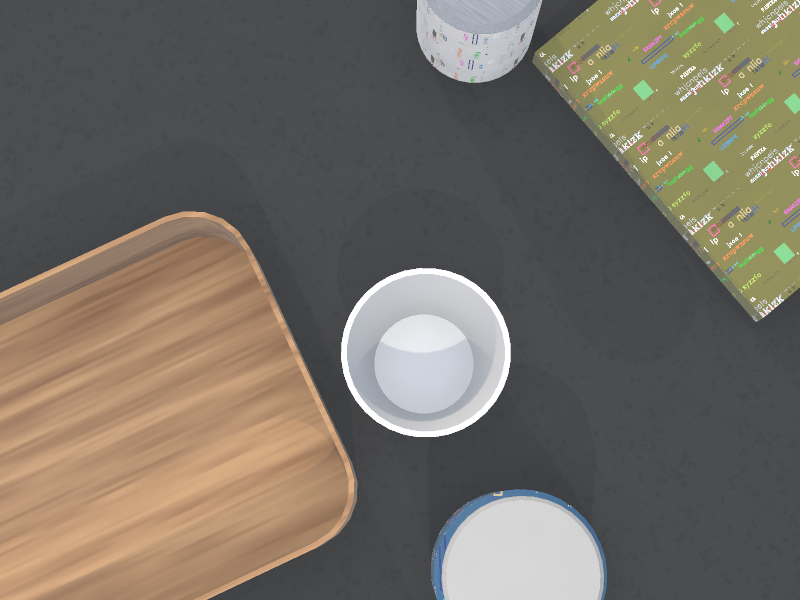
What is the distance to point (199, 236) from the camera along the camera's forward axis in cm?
108.4

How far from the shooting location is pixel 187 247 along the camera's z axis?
3.555ft

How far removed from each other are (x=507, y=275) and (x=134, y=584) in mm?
269

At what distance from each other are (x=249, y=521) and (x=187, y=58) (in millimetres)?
264

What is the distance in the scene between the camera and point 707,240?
1.064 m

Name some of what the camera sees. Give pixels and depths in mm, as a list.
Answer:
- cup (425, 352): 1076 mm

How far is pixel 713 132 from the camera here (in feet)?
3.511

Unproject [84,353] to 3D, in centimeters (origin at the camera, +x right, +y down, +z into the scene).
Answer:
(-17.6, 3.0, 107.7)

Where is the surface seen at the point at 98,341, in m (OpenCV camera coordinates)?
(-0.168, 0.023, 1.078)

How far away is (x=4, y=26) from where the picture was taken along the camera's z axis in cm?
110.0

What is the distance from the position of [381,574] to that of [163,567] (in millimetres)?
120

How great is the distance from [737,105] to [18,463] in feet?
1.461

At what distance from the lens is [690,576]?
1.067m

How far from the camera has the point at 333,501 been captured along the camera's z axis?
106.9 centimetres

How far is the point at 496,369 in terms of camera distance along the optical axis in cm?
101.1
